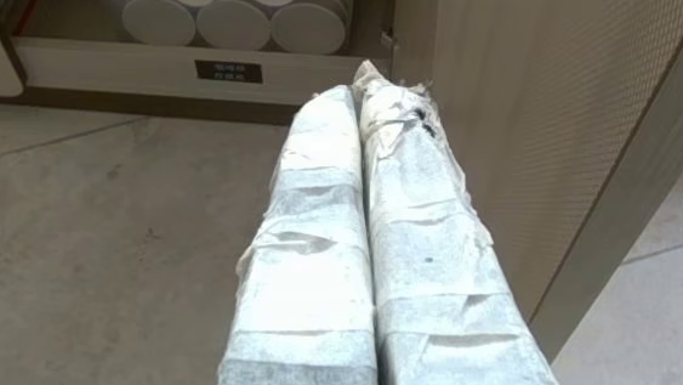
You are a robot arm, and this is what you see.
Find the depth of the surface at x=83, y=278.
Somewhere near 80.1 centimeters.

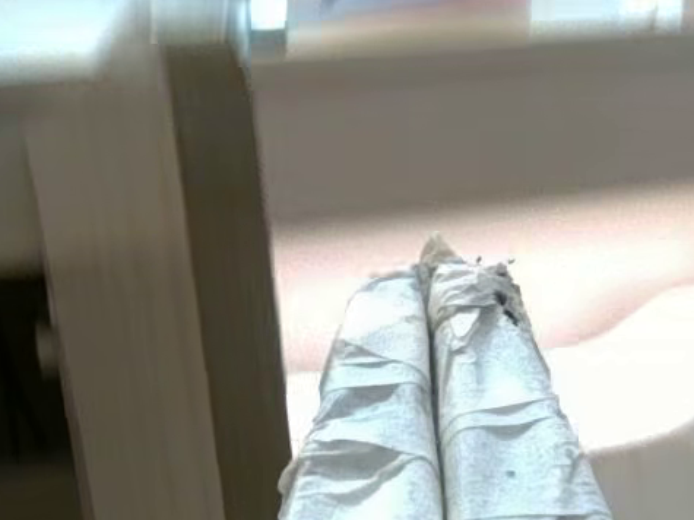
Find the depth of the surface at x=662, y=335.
Somewhere near 87.5 centimeters.

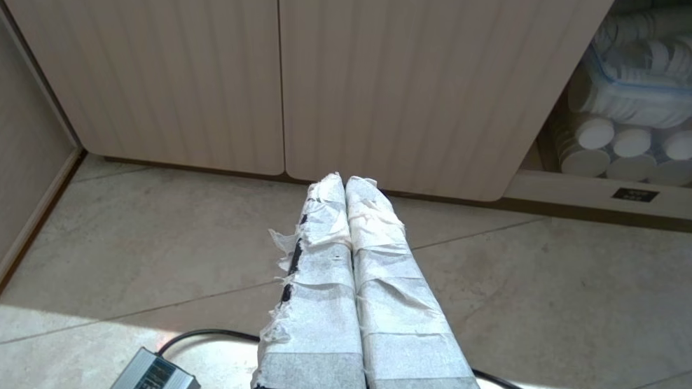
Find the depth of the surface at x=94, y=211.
Somewhere near 91.4 centimeters.

